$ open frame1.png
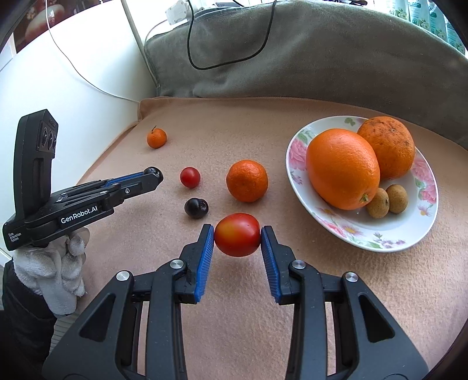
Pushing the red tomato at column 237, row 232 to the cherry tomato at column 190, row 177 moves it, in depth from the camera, farther
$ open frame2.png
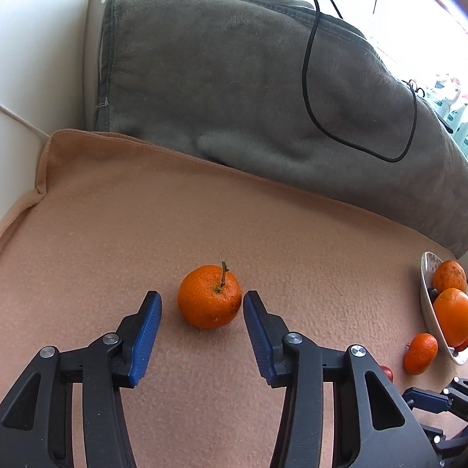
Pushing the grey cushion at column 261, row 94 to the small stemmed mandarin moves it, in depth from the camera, closer
